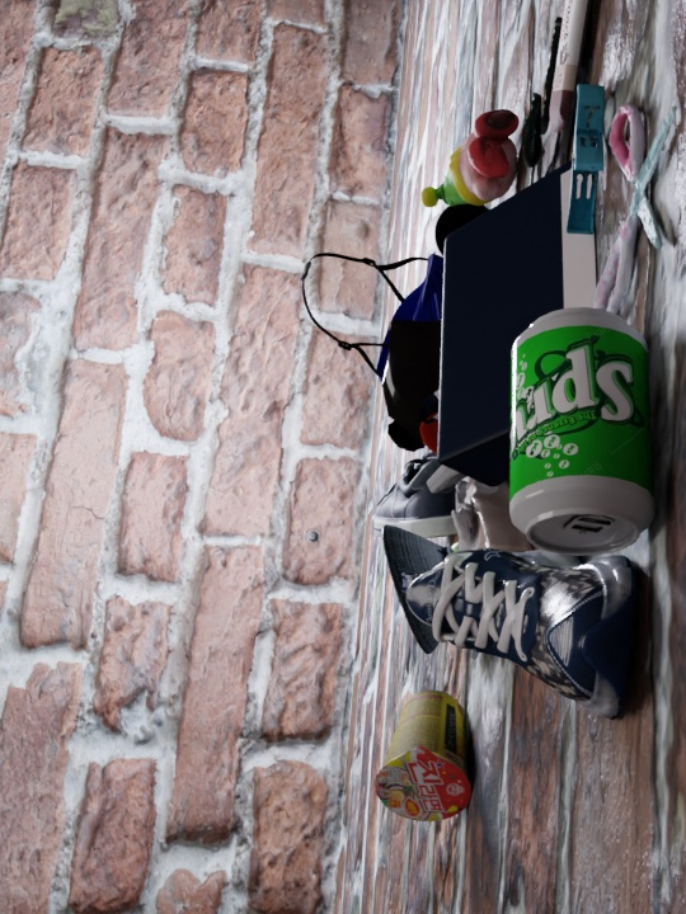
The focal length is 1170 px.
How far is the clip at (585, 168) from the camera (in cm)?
89.7
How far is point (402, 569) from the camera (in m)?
1.14
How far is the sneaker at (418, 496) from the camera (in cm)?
146.9
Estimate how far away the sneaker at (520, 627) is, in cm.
78.6
